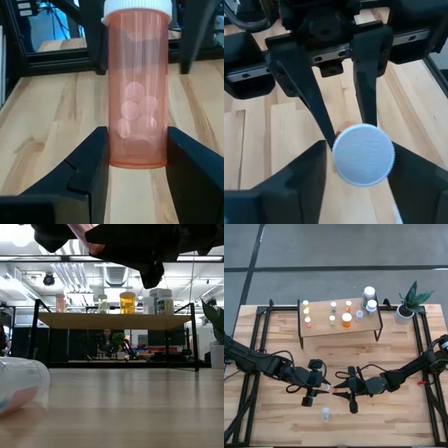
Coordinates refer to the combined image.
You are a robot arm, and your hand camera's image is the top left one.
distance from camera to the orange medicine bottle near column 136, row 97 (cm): 9.2
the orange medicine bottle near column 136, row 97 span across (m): 0.021
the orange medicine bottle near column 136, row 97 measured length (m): 0.055
